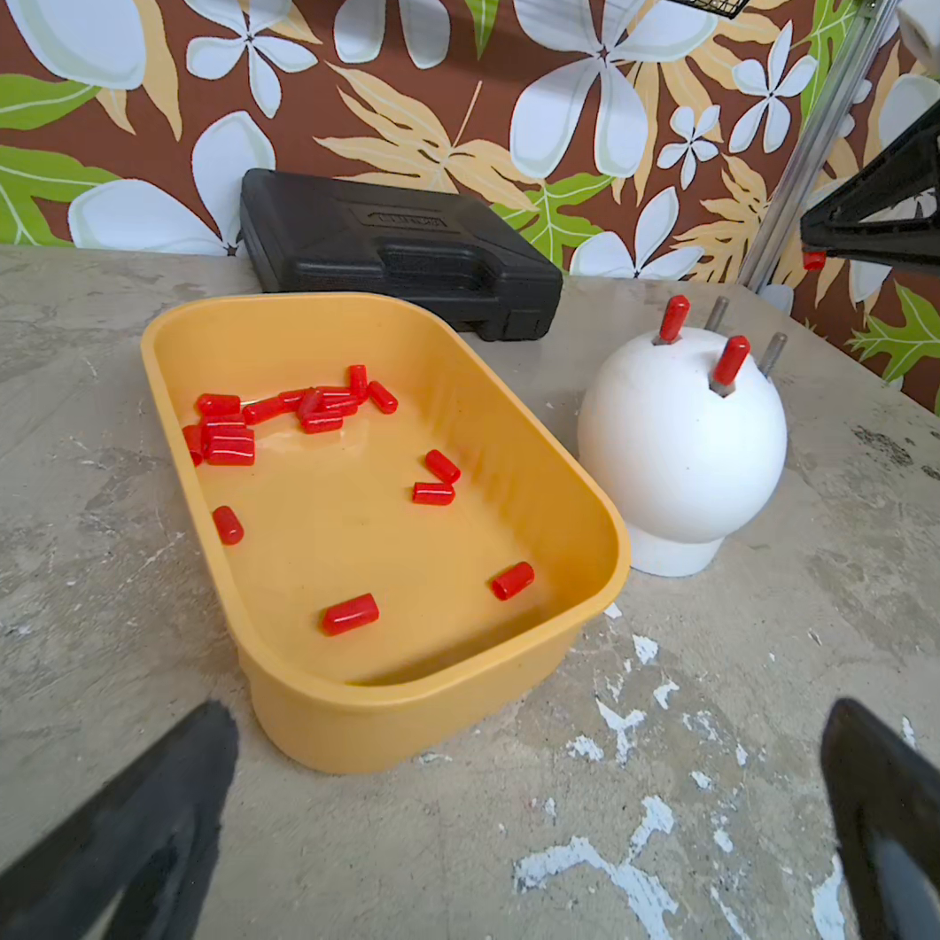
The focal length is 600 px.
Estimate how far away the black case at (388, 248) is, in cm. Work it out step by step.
True size ≈ 25.5 cm
Opposite edges: (241, 216), (561, 286)
Size in pixels = √((561 - 241)² + (286 - 216)²) = 328 px
Distance from the camera = focal length · true size / size in pixels = 600 · 25.5 / 328 = 46.6 cm
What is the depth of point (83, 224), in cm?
48.2
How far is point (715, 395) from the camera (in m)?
0.300
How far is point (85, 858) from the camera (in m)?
0.065
